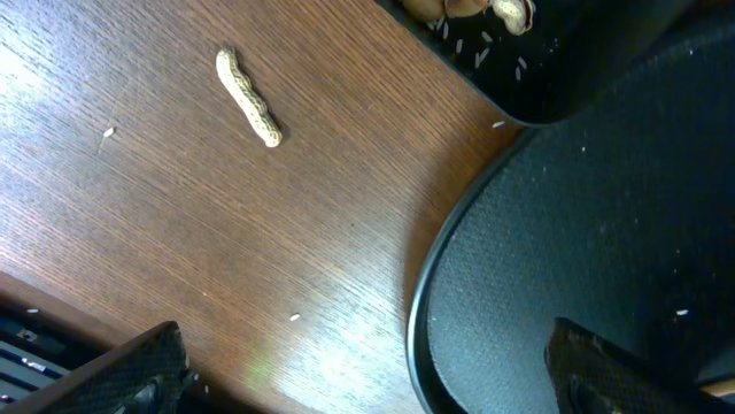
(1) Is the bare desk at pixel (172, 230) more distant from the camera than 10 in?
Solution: No
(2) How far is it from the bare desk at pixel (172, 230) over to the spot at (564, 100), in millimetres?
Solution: 211
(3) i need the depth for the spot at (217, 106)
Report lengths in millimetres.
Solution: 180
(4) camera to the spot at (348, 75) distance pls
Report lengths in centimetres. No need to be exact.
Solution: 18
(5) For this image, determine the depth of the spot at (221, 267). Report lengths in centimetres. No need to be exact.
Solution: 22
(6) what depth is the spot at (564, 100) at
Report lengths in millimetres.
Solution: 164
